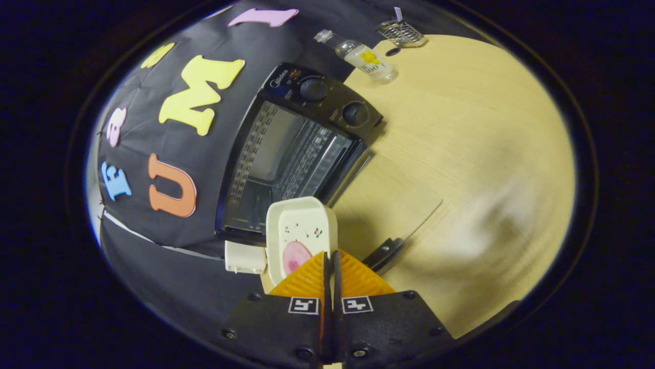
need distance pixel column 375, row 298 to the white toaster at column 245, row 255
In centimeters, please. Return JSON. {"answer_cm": 54}
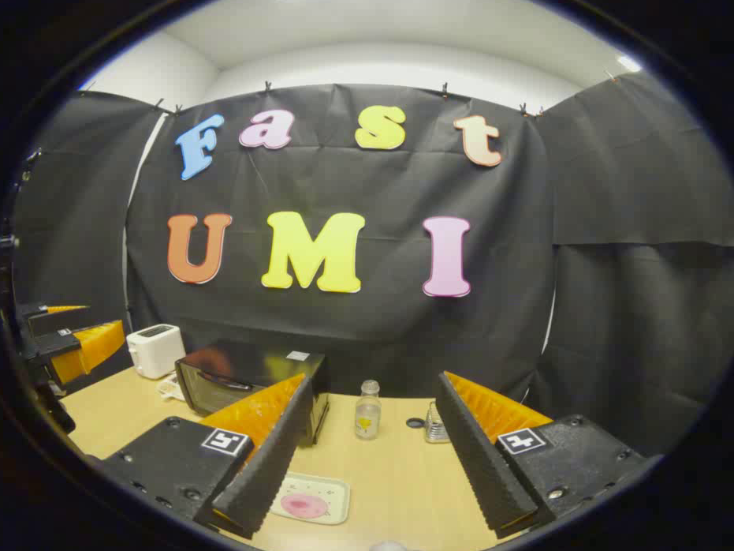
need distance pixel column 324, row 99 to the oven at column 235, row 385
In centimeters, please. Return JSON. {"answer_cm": 123}
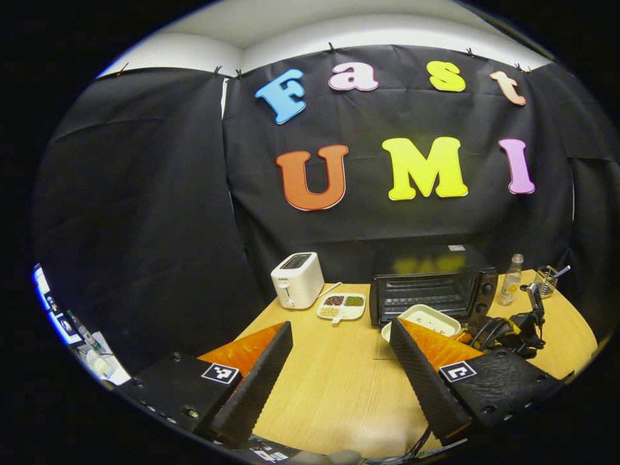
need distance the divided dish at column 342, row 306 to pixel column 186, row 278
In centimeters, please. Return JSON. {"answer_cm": 57}
